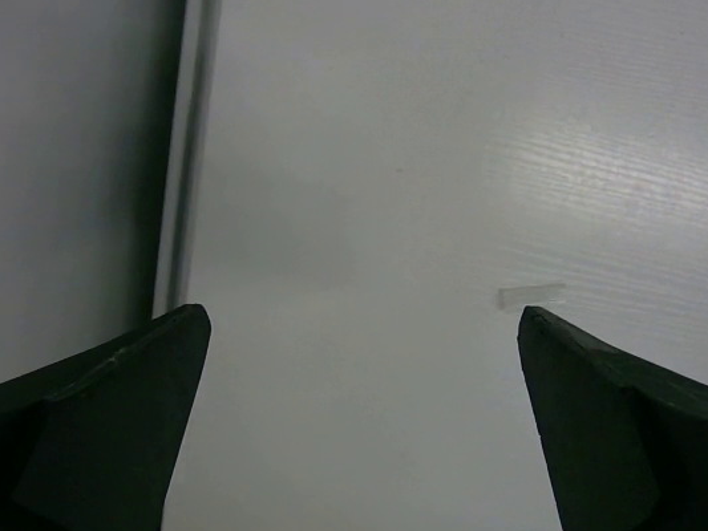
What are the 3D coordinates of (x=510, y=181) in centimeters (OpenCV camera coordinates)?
(9.9, -5.3, 32.3)

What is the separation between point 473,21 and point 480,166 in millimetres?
86

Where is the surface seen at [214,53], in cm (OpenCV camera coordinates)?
(-8.6, -13.1, 32.1)

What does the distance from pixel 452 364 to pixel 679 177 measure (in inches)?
7.45

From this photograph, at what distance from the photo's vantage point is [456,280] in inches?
13.43

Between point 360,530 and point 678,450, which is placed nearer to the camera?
point 678,450

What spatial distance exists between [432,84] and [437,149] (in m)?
0.04

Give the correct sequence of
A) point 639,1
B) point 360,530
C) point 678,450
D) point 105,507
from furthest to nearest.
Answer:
point 360,530 → point 639,1 → point 105,507 → point 678,450

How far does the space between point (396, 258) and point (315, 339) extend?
80 millimetres

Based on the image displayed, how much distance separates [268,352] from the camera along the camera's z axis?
1.195 feet

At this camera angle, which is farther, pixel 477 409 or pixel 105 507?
pixel 477 409

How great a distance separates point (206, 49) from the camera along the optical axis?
1.056 feet

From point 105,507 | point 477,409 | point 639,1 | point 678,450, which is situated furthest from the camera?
point 477,409

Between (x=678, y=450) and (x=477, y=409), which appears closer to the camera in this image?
(x=678, y=450)

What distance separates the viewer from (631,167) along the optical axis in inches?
12.38

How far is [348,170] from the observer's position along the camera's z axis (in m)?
0.33

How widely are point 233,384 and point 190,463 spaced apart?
7.5 centimetres

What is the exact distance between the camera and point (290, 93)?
32.3cm

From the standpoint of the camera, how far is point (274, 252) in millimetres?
347

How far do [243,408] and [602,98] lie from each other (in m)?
0.32

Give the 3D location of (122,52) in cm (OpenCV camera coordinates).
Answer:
(-15.4, -14.2, 35.0)

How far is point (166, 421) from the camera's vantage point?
12.5 centimetres

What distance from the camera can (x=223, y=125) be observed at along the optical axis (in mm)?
331
